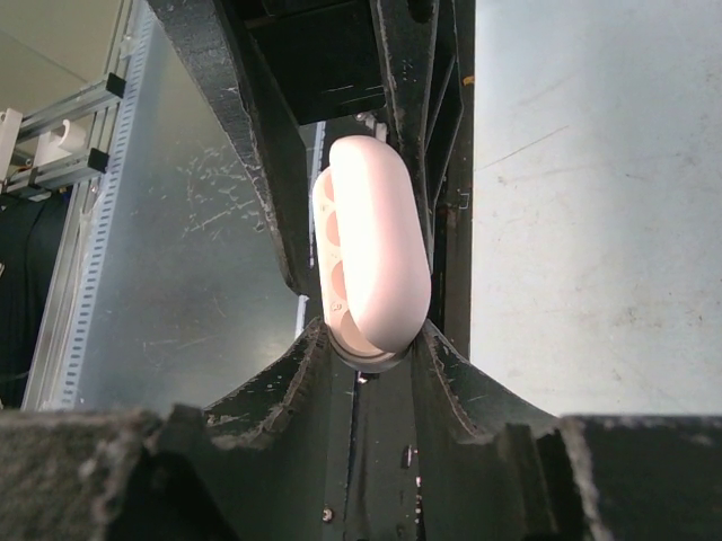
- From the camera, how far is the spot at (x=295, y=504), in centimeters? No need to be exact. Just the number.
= 7
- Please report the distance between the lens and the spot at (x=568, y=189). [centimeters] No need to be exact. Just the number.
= 35
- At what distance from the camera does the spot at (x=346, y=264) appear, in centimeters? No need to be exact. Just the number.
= 12
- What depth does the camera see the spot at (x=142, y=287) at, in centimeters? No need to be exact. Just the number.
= 58
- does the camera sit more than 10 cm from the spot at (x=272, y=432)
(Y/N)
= N.
